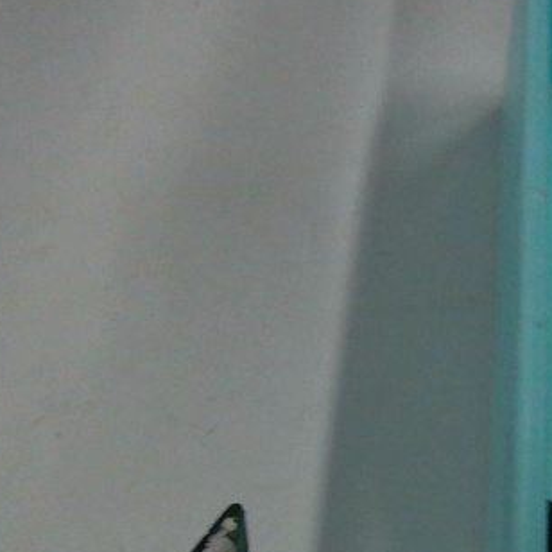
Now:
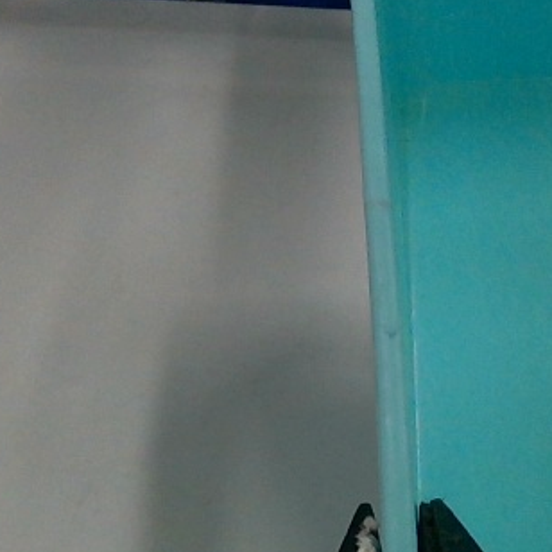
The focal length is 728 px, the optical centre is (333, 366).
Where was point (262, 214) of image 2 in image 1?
[258, 21]
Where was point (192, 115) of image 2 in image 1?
out of view
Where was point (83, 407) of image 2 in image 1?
out of view
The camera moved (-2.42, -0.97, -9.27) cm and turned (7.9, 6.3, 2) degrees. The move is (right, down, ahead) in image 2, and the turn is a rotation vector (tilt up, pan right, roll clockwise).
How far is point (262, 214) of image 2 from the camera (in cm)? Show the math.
Same point in image 1: (258, 21)
Lens distortion: small
Corrected for the turn = (258, 21) rotated by (-7.9, -6.3, -2) degrees = (172, 136)
Parallax in x = 172 − 262 = -90 px
Pixels from centre = 172 − 333 = -161 px
Depth = (focal length × move right − pixels from centre × move ahead) / parallax = (728 × (-2.42) − (-161) × (-9.27)) / (-90) = (-1761.76 − 1492.47) / (-90) = -3254.23 / (-90) = 36.2 cm
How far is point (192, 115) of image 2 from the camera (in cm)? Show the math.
Same point in image 1: out of view, so can't triangulate
Depth ≈ 40.2 cm
